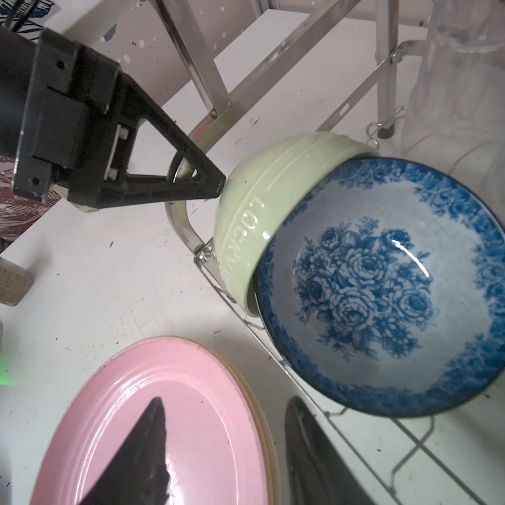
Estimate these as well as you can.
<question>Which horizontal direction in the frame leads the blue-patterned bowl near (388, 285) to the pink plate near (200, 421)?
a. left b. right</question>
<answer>a.</answer>
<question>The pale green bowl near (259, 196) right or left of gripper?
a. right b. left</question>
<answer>a.</answer>
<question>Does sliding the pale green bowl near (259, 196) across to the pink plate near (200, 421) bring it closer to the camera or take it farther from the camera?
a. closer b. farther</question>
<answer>b.</answer>
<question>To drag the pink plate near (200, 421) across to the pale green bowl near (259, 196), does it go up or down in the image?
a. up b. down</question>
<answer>a.</answer>
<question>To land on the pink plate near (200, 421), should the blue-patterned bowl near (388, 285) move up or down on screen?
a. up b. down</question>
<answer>b.</answer>
